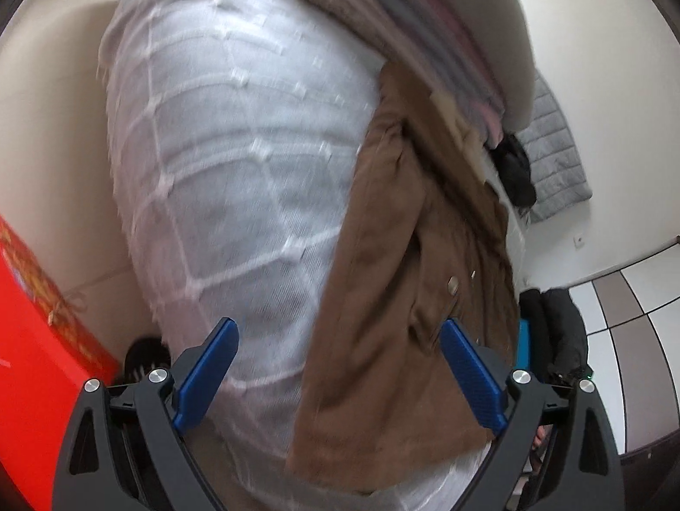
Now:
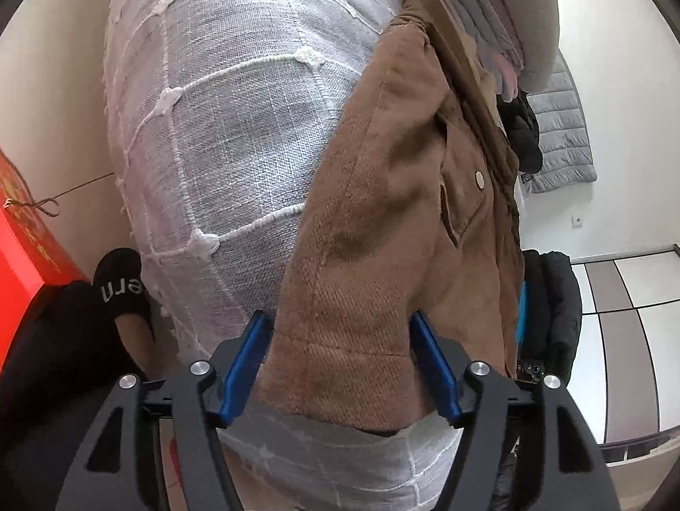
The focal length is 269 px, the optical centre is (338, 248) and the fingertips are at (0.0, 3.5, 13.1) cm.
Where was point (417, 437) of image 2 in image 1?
[405, 488]
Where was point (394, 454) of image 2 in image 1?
[387, 501]
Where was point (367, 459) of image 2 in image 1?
[367, 504]
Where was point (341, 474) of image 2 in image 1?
out of view
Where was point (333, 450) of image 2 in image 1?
[344, 499]
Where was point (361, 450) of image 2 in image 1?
[362, 500]
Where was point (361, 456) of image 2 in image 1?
[363, 503]
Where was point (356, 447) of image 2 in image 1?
[358, 498]
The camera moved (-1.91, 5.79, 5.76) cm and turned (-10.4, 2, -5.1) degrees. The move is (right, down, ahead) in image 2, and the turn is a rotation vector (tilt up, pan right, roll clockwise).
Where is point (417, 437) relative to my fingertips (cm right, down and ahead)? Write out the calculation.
Same point in image 1: (405, 488)
Lens distortion: noticeable, but triangulation still works here
Without the rotation = (405, 488) rotated by (10.4, -2, 5.1) degrees = (371, 414)
Shift in x = 371 - 417 = -46 px
Pixels from centre = 371 - 338 = 33 px
Depth = (focal length · move right - pixels from centre · move ahead) / shift = (269 · (-1.91) - 33 · 5.76) / (-46) = (-513.79 - 190.08) / (-46) = -703.87 / (-46) = 15.3 cm
Right of the camera ≈ 5.8 cm
Down from the camera ≈ 13.8 cm
From the fingertips = (right, down, depth) - fingertips = (5.8, 13.8, 15.3) - (0.0, 3.5, 13.1) = (5.8, 10.3, 2.2) cm
Would closing now pinch that exact spot? no
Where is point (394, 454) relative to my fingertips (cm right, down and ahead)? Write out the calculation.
Same point in image 1: (387, 501)
Lens distortion: too large to triangulate
Estimated depth ≈ 13.8 cm
Right of the camera ≈ 3.8 cm
Down from the camera ≈ 13.9 cm
From the fingertips = (right, down, depth) - fingertips = (3.8, 13.9, 13.8) - (0.0, 3.5, 13.1) = (3.8, 10.4, 0.7) cm
Would closing now pinch that exact spot? no
